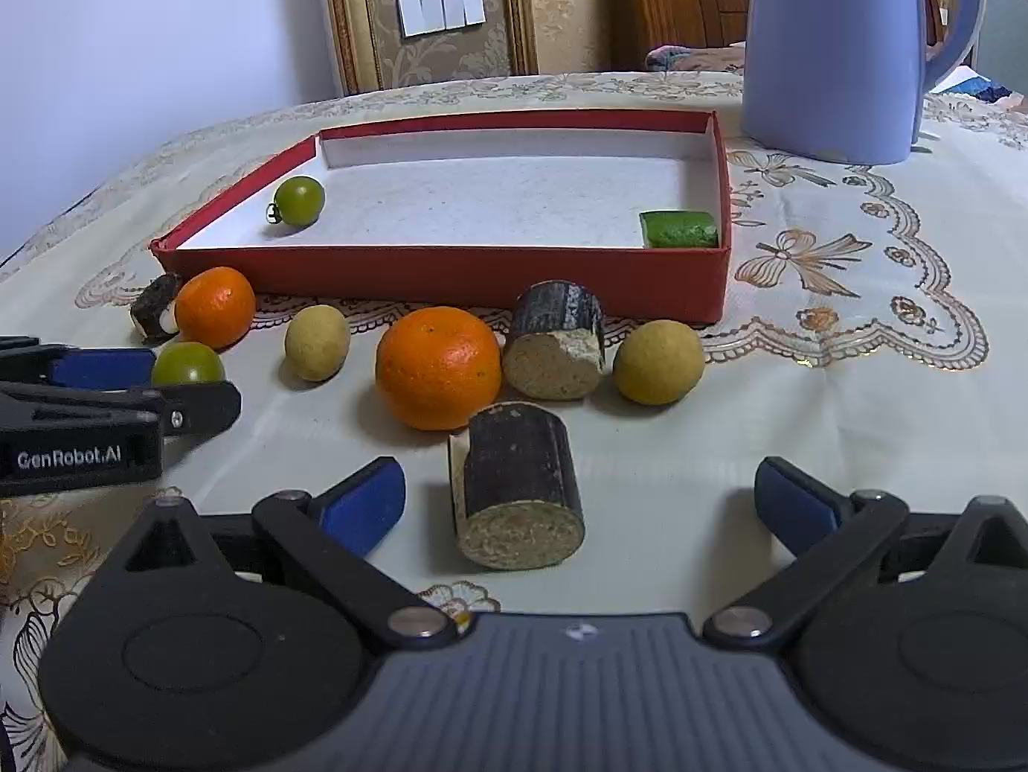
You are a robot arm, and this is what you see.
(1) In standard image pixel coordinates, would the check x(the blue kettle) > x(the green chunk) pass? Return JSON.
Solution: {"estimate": "yes"}
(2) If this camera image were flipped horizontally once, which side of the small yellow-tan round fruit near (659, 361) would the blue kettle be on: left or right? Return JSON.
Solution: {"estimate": "left"}
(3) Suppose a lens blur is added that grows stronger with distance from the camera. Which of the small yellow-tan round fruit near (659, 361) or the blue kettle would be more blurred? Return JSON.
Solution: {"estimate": "the blue kettle"}
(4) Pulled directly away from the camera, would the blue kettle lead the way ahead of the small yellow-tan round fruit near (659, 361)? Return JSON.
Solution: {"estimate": "yes"}
